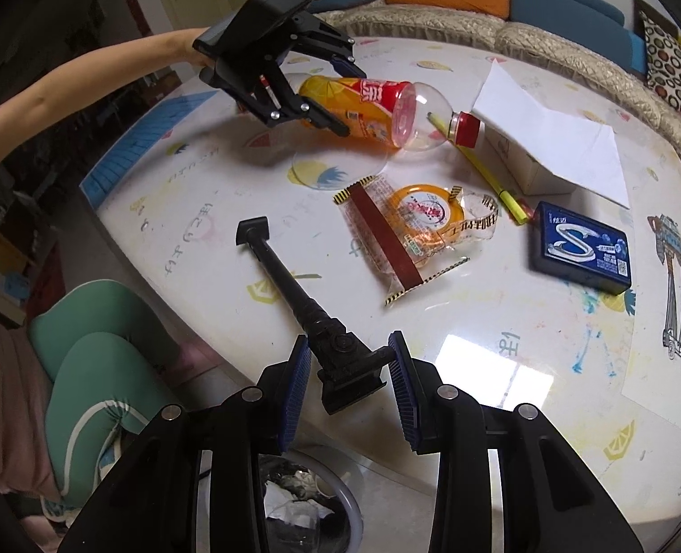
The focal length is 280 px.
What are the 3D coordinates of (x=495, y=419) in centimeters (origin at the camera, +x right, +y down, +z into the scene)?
(4.6, 4.3, 6.5)

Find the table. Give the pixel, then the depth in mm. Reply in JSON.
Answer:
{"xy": [503, 340], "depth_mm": 142}

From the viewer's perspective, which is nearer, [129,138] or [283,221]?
[283,221]

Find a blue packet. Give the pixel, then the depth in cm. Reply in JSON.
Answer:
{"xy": [579, 252], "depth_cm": 13.3}

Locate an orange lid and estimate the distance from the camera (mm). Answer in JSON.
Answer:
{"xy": [424, 210], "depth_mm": 184}

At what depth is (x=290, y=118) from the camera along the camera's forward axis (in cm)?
20.1

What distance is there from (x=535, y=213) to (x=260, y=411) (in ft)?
0.68

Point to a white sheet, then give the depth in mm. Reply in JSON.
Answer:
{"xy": [556, 130], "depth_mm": 152}

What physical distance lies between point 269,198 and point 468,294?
0.18 m

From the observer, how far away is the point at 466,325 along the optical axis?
0.499ft

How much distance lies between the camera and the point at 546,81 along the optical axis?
28.2cm

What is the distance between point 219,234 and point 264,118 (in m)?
0.11

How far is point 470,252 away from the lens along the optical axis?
17.3cm

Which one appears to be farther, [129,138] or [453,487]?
[129,138]

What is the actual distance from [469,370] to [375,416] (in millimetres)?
60

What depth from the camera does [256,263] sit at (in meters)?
0.20

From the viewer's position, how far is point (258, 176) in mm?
255

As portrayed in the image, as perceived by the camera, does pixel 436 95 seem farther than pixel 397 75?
No

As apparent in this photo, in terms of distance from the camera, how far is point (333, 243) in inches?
7.81

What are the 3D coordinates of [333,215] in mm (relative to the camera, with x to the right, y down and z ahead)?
(-6, -47, 210)

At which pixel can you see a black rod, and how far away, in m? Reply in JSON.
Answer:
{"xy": [297, 296], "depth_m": 0.147}

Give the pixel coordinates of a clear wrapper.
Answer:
[404,237]

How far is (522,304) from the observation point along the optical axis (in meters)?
0.15
